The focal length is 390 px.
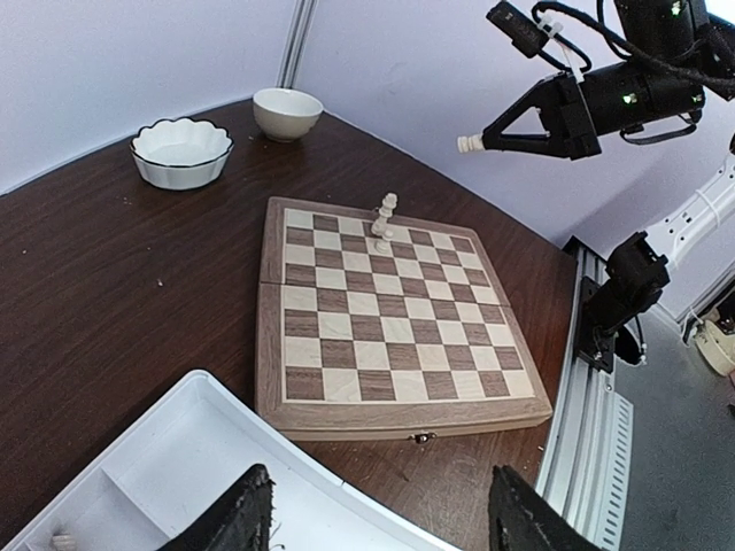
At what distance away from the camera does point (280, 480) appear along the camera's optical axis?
257 millimetres

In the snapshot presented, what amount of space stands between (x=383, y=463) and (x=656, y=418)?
41.3 centimetres

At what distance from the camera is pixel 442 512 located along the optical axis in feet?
0.915

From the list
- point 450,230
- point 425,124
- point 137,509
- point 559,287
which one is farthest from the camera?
point 425,124

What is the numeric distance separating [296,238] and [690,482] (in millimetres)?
612

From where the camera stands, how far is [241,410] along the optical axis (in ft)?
0.815

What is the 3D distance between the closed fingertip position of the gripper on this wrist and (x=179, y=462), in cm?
22.1

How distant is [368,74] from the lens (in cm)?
70.9

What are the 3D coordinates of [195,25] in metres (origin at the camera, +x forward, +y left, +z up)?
(0.491, 0.303, 0.433)

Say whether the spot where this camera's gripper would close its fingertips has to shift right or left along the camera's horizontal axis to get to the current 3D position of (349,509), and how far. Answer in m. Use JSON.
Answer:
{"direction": "left", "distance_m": 0.022}

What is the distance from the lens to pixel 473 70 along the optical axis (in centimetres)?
61.2

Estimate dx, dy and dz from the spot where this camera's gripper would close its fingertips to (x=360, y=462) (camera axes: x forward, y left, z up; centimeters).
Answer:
(19.8, 1.6, -8.9)

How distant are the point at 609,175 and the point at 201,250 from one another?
2.161 ft

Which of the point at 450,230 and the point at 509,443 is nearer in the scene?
the point at 509,443

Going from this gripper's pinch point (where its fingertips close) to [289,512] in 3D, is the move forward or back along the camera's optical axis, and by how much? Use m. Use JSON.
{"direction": "forward", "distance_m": 0.150}

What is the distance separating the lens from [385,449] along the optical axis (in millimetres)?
305

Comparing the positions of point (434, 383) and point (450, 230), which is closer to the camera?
point (434, 383)

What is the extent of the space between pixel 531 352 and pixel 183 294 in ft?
1.299

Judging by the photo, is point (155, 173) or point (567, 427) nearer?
point (567, 427)

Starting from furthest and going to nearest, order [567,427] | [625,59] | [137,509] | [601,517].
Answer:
[567,427], [601,517], [625,59], [137,509]

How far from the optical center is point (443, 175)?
0.689 m

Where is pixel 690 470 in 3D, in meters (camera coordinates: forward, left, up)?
(0.379, -0.441, -0.259)

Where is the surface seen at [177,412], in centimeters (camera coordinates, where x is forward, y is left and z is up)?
(25.4, 15.1, -9.5)

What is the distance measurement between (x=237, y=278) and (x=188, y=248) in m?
0.069

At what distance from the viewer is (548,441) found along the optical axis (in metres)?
0.358

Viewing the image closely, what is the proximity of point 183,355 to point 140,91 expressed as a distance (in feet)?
1.507

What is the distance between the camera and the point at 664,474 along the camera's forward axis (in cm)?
36.3
